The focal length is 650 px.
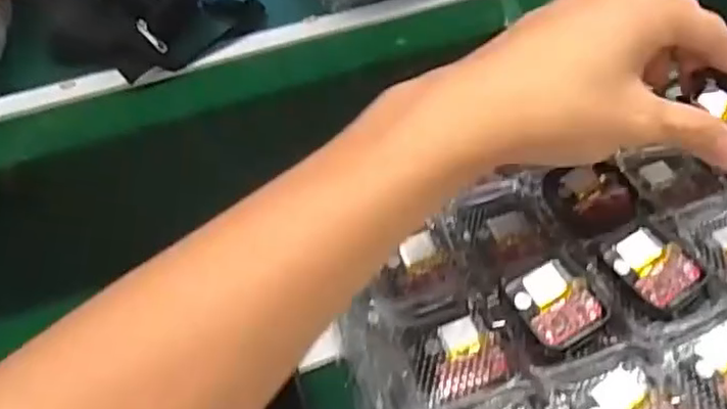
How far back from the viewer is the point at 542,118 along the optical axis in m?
0.245

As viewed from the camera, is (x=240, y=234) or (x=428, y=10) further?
(x=428, y=10)

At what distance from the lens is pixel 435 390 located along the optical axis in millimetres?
275

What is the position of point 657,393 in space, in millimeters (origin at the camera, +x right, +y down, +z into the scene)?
(116, 74, 252)

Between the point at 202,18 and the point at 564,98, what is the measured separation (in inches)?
26.61

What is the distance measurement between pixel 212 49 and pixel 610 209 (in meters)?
0.569

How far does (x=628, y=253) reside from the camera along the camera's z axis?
0.291m

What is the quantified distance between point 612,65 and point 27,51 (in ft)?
2.852

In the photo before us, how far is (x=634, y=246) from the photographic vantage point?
29.3 centimetres

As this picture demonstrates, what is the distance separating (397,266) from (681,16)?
178 mm

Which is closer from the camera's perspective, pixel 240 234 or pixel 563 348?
pixel 240 234

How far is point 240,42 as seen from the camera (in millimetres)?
776

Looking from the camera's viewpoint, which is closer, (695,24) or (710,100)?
(695,24)

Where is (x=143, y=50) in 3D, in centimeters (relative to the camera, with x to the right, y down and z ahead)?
(-24.5, -17.6, 75.3)

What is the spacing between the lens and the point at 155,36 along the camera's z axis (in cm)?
76.1

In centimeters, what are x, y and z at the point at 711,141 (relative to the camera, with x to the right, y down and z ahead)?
(16.2, -2.9, 28.4)

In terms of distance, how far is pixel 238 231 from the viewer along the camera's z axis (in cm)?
21.3

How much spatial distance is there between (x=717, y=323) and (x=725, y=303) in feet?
0.034

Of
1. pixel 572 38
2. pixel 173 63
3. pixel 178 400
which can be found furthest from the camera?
pixel 173 63

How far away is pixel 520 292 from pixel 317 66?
632mm

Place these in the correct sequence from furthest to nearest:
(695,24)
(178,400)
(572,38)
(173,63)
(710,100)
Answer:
(173,63) > (710,100) > (695,24) > (572,38) > (178,400)

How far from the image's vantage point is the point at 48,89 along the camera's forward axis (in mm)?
749

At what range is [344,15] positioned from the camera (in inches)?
31.24
